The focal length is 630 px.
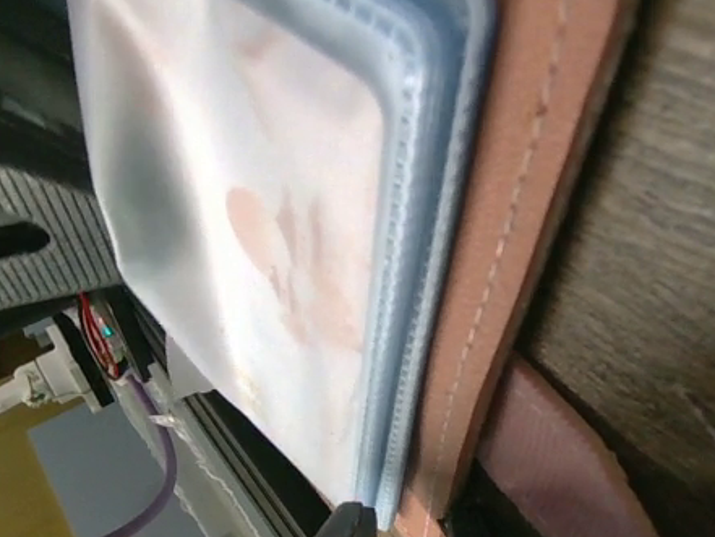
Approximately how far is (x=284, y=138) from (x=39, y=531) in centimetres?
394.5

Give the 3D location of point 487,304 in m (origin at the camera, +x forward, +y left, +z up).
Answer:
(0.060, -0.012, -0.003)

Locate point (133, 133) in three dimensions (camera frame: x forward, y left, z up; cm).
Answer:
(10.0, 3.4, 2.0)

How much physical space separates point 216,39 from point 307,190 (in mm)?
19

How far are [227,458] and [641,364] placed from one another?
0.835ft

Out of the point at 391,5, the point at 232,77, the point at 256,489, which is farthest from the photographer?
the point at 256,489

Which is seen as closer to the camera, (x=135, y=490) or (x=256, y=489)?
(x=256, y=489)

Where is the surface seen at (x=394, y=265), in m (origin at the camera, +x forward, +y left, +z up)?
(0.062, -0.004, 0.000)

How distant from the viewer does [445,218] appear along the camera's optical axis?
0.186ft

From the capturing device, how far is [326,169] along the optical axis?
0.210 feet

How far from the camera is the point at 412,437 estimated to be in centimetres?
8.3

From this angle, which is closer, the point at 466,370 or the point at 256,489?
the point at 466,370

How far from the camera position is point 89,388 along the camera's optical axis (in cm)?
135.7

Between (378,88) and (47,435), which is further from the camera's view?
(47,435)

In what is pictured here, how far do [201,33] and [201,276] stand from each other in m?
0.048

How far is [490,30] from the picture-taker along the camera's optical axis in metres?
0.045

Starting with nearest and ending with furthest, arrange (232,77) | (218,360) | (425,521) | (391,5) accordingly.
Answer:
(391,5) → (232,77) → (425,521) → (218,360)

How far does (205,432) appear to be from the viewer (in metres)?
0.297

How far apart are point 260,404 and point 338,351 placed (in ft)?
0.142

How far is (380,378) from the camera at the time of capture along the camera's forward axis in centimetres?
7.5

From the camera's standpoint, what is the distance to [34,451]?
12.048 ft

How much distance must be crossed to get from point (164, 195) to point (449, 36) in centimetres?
6.9

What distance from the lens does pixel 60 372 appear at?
1.332m
